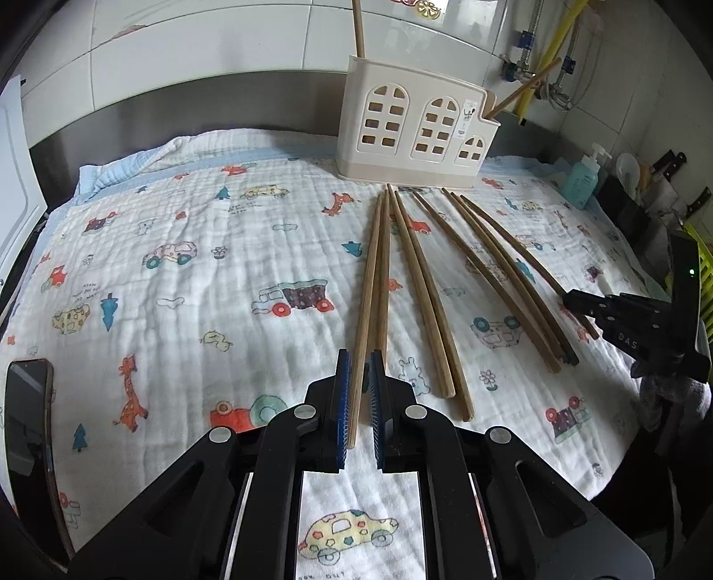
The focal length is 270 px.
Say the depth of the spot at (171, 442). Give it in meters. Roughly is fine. 0.10 meters from the camera.
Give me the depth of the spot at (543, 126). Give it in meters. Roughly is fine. Its depth is about 0.48 meters.
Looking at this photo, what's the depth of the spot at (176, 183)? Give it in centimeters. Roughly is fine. It's roughly 25 centimeters from the lens.
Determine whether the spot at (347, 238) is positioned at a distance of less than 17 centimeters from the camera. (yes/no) no
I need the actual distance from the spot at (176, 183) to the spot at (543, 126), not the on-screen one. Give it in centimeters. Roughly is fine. Roughly 76 centimeters in a straight line.
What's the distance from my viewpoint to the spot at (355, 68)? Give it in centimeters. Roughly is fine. Its depth is about 20 centimeters.
